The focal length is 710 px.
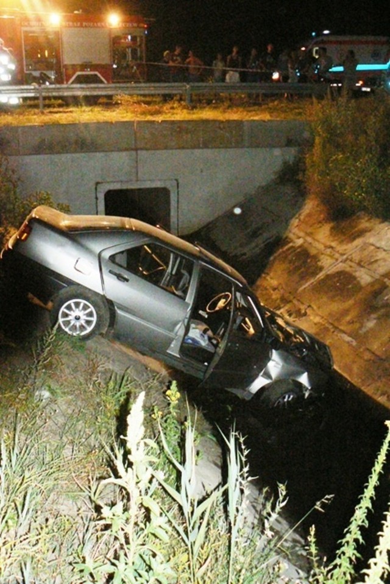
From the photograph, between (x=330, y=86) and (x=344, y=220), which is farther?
(x=330, y=86)

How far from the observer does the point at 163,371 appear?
9125 mm

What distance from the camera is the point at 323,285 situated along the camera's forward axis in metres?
12.7

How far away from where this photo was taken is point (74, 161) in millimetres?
15625

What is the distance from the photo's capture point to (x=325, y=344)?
390 inches

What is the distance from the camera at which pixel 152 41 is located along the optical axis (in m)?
48.7

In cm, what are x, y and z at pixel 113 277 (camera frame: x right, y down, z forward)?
(-91, -16, 798)

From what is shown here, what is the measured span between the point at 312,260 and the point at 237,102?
7.09 m

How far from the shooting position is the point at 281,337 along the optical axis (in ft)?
29.0

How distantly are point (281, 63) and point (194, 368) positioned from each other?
1575 centimetres

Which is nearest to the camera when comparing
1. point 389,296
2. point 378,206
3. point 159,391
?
point 159,391

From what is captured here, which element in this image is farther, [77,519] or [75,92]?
[75,92]

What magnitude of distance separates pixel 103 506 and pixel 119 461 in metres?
0.30

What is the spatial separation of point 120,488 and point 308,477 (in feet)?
10.2

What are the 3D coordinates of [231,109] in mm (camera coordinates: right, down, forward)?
(956, -4742, 18438)

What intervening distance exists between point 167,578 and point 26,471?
1240 mm

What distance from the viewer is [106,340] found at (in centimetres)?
862

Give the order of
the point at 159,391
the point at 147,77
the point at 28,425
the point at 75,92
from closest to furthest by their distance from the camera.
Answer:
the point at 28,425 → the point at 159,391 → the point at 75,92 → the point at 147,77

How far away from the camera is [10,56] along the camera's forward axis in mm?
21703

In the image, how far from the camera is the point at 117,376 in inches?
293

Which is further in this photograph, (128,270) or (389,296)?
(389,296)

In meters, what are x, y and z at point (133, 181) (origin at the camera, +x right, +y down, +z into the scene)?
(-1.39, -2.52, 16.16)

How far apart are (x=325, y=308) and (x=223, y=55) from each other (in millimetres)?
37879
